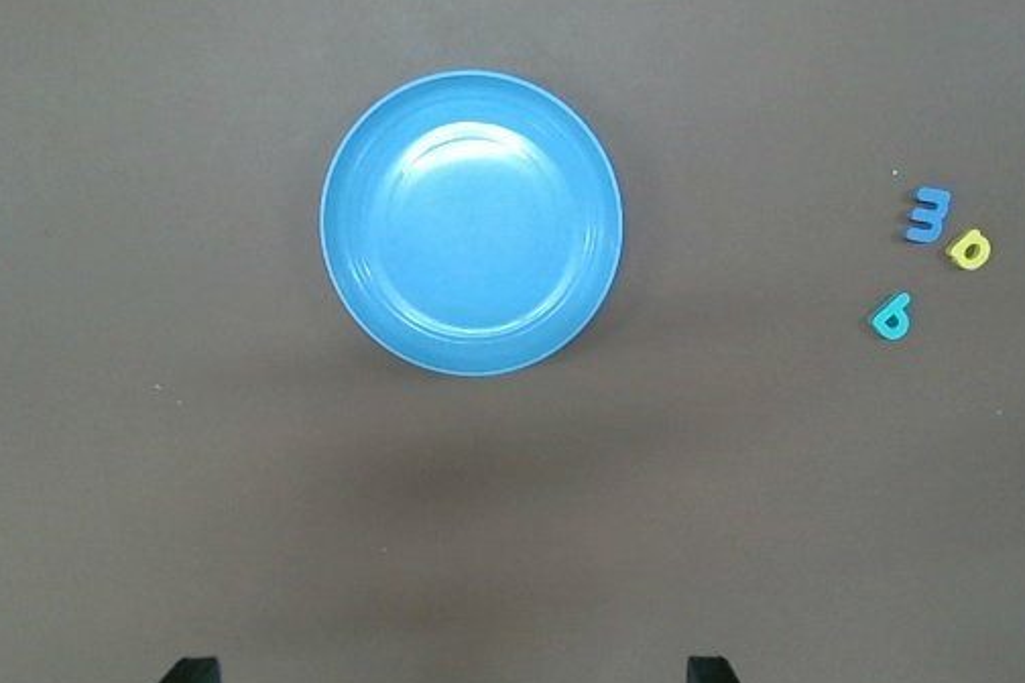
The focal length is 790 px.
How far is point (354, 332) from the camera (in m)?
0.56
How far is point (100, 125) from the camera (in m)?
0.52
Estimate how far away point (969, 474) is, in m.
0.60
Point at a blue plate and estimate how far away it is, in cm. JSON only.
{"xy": [470, 214], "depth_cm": 53.1}
